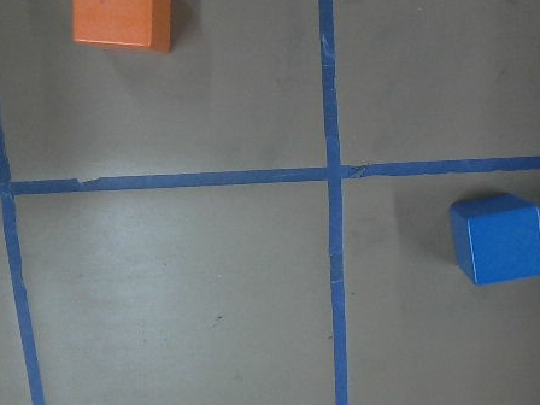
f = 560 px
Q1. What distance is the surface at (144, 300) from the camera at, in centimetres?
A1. 44.1 cm

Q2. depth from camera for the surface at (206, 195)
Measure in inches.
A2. 16.7 in

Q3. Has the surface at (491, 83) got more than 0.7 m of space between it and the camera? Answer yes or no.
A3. No

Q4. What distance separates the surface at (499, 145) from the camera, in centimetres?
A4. 39.9 cm

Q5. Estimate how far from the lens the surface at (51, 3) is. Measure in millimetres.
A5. 407 mm

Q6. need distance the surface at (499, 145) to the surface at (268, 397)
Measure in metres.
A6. 0.267 m

